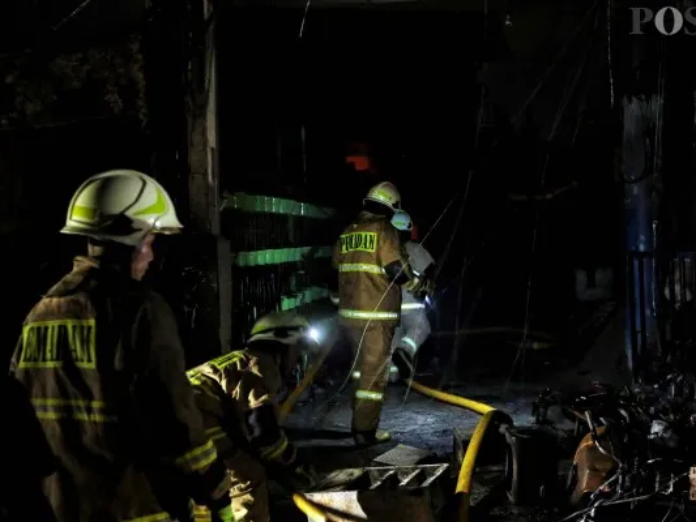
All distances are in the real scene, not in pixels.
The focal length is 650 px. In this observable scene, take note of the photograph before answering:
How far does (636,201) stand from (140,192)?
10.3 m

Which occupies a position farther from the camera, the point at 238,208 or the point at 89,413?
the point at 238,208

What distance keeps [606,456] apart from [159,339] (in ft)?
12.3

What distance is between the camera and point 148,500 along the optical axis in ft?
9.84

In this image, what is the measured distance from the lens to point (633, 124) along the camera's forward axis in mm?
11033

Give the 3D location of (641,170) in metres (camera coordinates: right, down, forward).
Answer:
(4.95, -1.53, 10.99)

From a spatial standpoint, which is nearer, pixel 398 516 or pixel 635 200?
pixel 398 516

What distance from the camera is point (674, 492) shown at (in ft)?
16.1

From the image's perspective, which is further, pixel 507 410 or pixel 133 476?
pixel 507 410

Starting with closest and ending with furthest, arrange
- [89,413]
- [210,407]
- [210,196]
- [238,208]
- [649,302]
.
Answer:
[89,413] → [210,407] → [210,196] → [238,208] → [649,302]

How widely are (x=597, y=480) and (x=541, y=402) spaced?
7.02 feet

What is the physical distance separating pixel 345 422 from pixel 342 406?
31.4 inches

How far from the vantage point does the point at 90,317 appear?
9.32 ft

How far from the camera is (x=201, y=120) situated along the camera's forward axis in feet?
19.8

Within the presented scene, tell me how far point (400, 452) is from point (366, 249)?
7.40 feet

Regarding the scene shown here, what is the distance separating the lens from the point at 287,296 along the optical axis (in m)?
9.72

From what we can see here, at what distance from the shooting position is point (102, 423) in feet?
9.34

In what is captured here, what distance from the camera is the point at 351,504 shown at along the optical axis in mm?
3969

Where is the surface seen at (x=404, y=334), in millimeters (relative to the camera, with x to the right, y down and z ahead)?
(854, 1123, 9962)

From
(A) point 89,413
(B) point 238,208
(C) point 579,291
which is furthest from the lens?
(C) point 579,291

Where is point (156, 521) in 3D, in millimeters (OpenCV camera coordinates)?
(-881, 1195, 3011)

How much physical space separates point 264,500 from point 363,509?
619 mm

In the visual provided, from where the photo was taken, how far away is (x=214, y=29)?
6.17 meters
